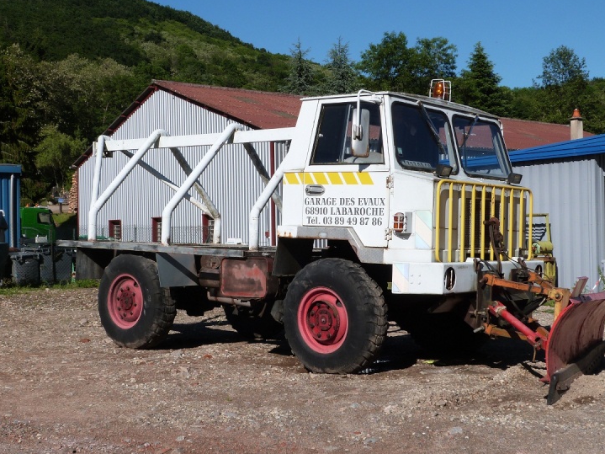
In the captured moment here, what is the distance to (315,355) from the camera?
8210mm

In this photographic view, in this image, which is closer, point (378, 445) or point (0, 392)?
point (378, 445)

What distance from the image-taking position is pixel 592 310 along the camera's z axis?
788 centimetres

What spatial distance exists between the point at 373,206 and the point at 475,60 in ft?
169

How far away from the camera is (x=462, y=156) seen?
857 cm

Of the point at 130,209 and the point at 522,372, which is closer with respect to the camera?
the point at 522,372

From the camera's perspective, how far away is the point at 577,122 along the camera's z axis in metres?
19.7

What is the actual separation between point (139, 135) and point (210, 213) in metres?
18.1

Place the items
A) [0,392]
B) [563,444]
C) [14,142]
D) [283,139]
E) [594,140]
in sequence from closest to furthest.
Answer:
[563,444], [0,392], [283,139], [594,140], [14,142]

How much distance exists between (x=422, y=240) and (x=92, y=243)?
5064 millimetres

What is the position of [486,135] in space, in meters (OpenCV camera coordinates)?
(2.14, -1.06, 9.17)

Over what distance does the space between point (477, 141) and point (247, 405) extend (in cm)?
409

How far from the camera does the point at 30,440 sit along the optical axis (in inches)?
230

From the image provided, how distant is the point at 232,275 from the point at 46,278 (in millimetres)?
12329

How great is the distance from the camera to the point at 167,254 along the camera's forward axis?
32.3 ft

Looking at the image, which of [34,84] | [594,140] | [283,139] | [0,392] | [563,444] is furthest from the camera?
[34,84]

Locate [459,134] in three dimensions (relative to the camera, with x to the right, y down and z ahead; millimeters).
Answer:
(1725, -1020, 8712)

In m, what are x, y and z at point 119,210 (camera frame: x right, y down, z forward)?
(-7.06, -0.61, 30.47)

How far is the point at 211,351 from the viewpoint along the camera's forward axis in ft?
32.9

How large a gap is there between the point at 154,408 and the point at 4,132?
4555 centimetres

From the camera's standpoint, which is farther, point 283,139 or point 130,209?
point 130,209

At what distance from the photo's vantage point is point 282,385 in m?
7.83

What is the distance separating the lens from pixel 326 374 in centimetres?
821
